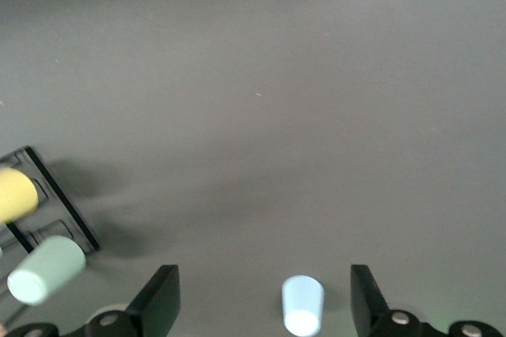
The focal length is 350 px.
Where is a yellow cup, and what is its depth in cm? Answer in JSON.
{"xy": [12, 193], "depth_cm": 52.2}
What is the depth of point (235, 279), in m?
0.677
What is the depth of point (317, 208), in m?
0.615
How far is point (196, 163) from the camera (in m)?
0.597
